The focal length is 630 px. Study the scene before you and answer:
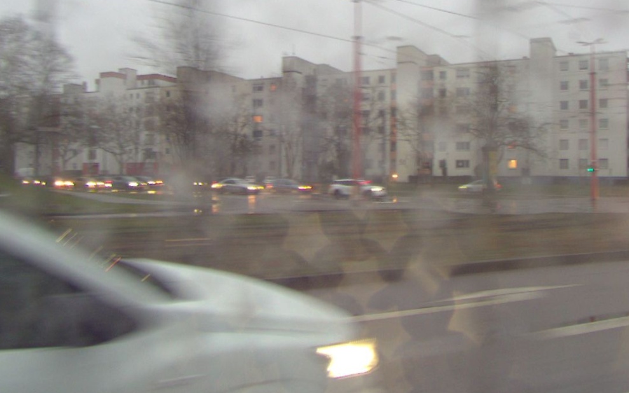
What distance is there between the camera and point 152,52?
70.1 feet

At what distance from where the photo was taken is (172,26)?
66.3 feet

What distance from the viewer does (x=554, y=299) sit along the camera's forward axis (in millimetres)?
7483

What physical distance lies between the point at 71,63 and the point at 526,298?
42579 millimetres

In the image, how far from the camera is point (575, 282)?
8.34m

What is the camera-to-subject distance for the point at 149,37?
2149cm

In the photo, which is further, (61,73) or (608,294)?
(61,73)

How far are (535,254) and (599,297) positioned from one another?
3.00m

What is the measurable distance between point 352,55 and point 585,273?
3093cm

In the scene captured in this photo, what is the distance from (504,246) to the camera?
11048 millimetres

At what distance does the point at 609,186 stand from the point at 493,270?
7451cm

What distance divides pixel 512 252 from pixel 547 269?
2.71 ft

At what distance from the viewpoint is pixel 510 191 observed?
1108cm

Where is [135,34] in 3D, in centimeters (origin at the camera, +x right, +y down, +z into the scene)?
(-589, -516, 2036)

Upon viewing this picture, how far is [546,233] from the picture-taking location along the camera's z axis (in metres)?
13.3

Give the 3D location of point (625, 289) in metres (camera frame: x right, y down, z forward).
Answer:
(3.91, 1.12, 8.00)

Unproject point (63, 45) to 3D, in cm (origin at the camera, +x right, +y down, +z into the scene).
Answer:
(-1773, -1024, 4347)

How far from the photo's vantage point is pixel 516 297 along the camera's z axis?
24.9ft

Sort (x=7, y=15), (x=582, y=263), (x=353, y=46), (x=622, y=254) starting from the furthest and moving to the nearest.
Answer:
1. (x=7, y=15)
2. (x=353, y=46)
3. (x=622, y=254)
4. (x=582, y=263)

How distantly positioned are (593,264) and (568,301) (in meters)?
3.45

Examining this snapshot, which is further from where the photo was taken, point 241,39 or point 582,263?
point 241,39

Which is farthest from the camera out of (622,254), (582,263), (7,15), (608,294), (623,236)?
(7,15)

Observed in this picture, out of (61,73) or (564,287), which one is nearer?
(564,287)
